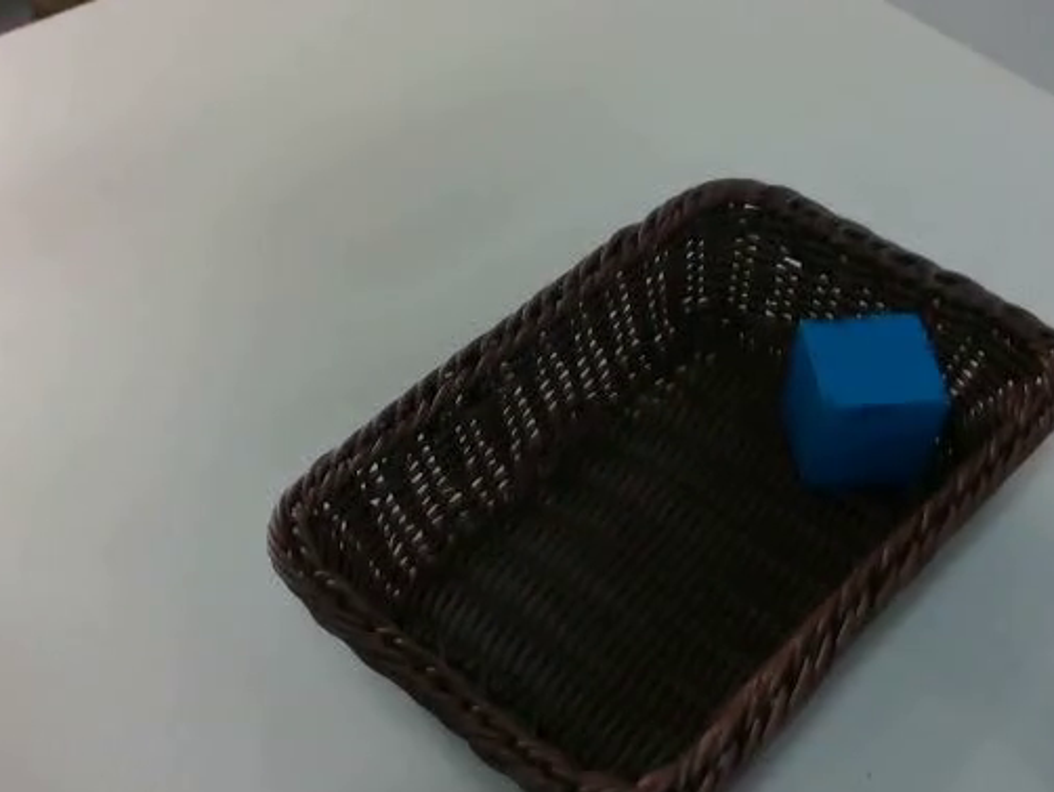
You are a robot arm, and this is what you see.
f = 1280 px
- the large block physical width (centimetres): 7
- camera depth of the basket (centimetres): 50
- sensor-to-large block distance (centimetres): 50
